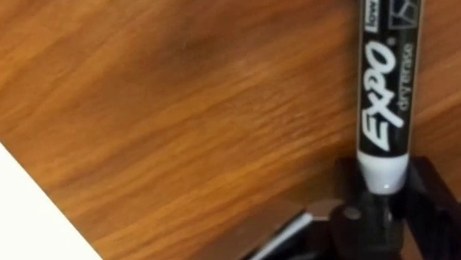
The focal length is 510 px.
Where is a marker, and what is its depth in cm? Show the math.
Pixel: (382, 55)
Edges: (360, 37), (418, 39)
Span in pixels = sqrt((418 - 360)**2 + (39 - 37)**2) = 58 px
Real span ~ 1.6 cm
Depth = focal length * real span / span in pixels = 510 * 1.6 / 58 = 14.1 cm
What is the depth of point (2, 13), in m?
0.165
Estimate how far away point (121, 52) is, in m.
0.169
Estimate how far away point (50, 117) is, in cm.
17.9
